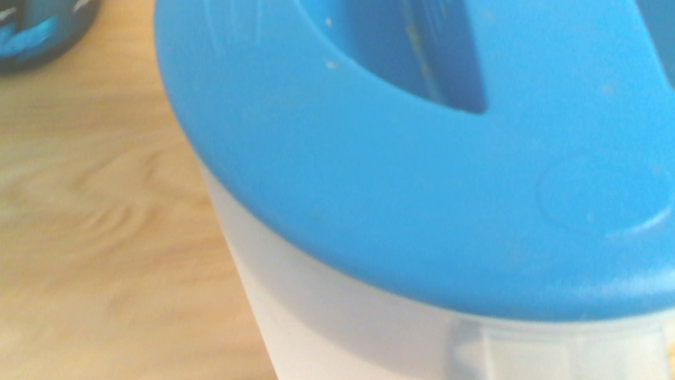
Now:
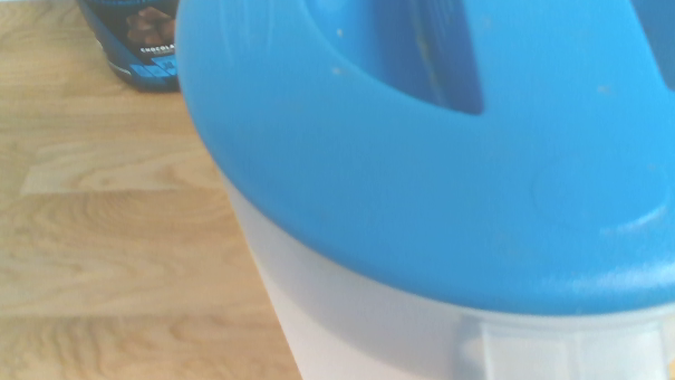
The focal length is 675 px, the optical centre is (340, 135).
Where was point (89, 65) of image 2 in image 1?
out of view
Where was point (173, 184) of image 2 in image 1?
[22, 235]
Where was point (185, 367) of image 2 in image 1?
out of view
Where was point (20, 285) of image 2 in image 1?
out of view
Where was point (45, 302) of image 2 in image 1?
out of view
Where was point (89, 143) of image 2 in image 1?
out of view
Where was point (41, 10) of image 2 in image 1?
out of view
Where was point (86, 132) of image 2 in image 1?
out of view
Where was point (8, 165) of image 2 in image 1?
out of view
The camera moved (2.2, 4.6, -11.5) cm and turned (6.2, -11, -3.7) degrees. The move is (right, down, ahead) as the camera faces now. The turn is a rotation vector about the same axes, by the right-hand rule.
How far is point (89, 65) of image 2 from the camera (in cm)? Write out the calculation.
Same point in image 1: out of view, so can't triangulate
Depth by eye: about 56.1 cm
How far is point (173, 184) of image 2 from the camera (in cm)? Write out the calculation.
Same point in image 1: (22, 235)
Lens distortion: small
Corrected for the turn = (22, 235) rotated by (-6.2, 11, 3.7) degrees = (157, 286)
Parallax in y = 286 - 184 = 102 px
Pixels from centre = 286 - 135 = 151 px
Depth = (focal length * move down - pixels from centre * move ahead) / parallax = (675 * 4.6 - 151 * (-11.5)) / 102 = (3105 - (-1736.5)) / 102 = 4841.5 / 102 = 47.5 cm
